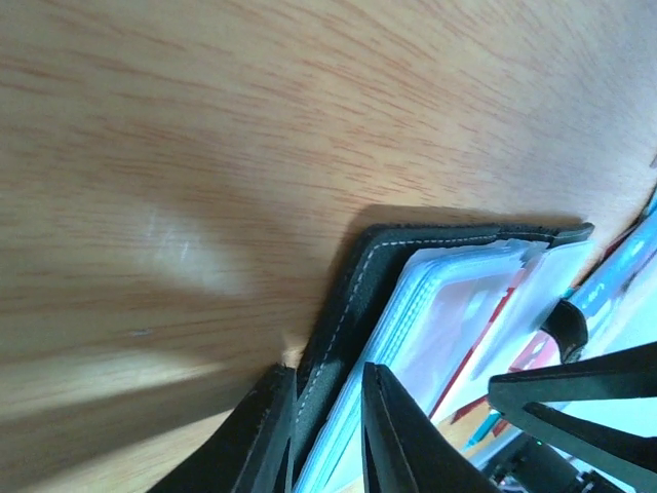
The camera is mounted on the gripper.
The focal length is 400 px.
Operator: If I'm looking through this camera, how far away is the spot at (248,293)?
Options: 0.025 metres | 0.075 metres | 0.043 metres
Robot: 0.075 metres
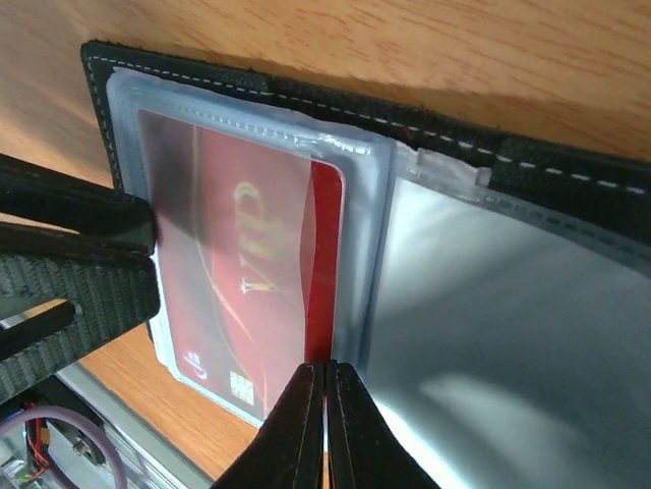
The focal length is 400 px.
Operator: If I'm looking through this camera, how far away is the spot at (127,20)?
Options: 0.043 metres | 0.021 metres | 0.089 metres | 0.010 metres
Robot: 0.089 metres
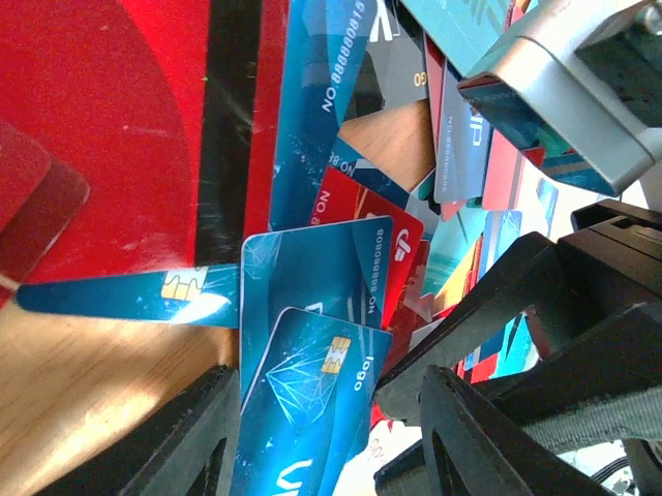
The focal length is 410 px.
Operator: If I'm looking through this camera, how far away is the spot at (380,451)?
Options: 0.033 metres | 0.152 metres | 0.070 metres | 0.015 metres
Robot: 0.152 metres
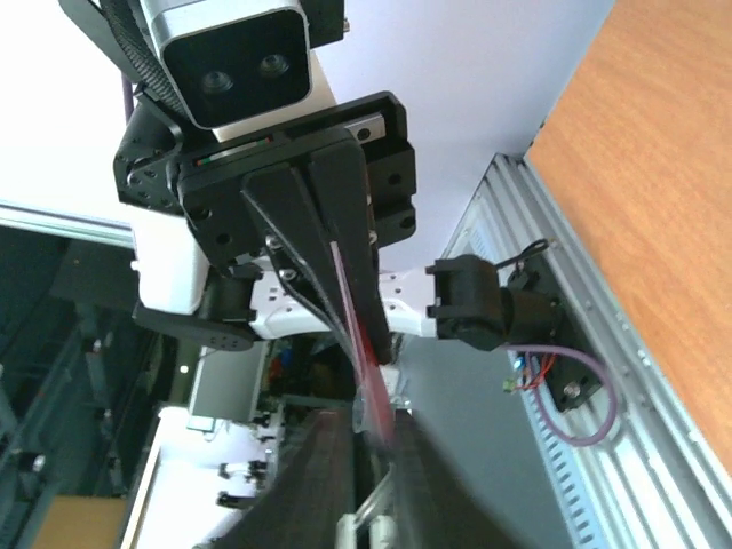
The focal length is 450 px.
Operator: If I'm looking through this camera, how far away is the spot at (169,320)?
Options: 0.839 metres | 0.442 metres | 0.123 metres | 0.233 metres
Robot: 0.442 metres
